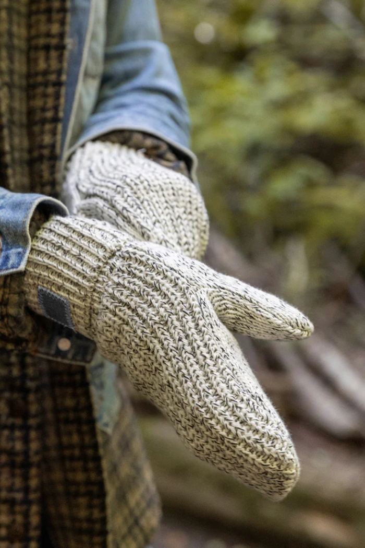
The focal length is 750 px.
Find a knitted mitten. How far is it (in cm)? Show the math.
Location: (174, 340)
Edge pixels: (49, 221), (299, 467)
Size in pixels = sqrt((299 - 49)**2 + (467 - 221)**2) = 351 px
Actual size ~ 24.5 cm
Distance from the camera = focal length * actual size / size in pixels = 750 * 24.5 / 351 = 52.4 cm
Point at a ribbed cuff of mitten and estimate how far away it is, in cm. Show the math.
Location: (68, 270)
Edge pixels: (55, 320), (81, 219)
Size in pixels = sqrt((81 - 55)**2 + (320 - 219)**2) = 104 px
Actual size ~ 7.7 cm
Distance from the camera = focal length * actual size / size in pixels = 750 * 7.7 / 104 = 55.5 cm
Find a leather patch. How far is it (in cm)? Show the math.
Location: (55, 307)
Edge pixels: (37, 286), (74, 330)
Size in pixels = sqrt((74 - 37)**2 + (330 - 286)**2) = 57 px
Actual size ~ 4.2 cm
Distance from the camera = focal length * actual size / size in pixels = 750 * 4.2 / 57 = 55.3 cm
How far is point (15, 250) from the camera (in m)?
0.563
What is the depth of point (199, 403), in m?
0.499
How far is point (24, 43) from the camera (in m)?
0.679
